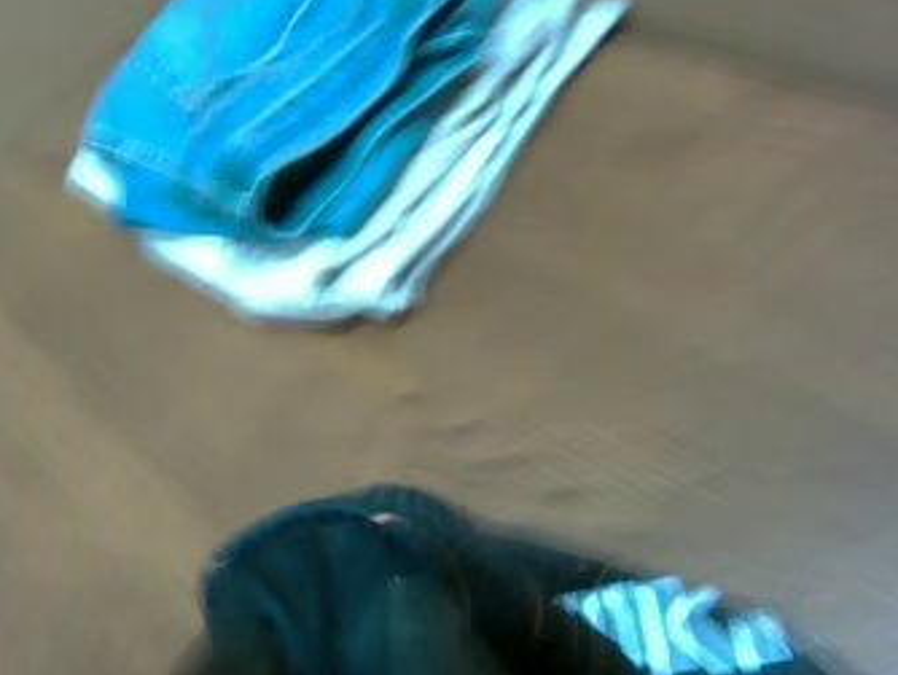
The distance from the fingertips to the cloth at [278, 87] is 41.9 cm.
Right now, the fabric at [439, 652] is 2.5 cm from the gripper tips.
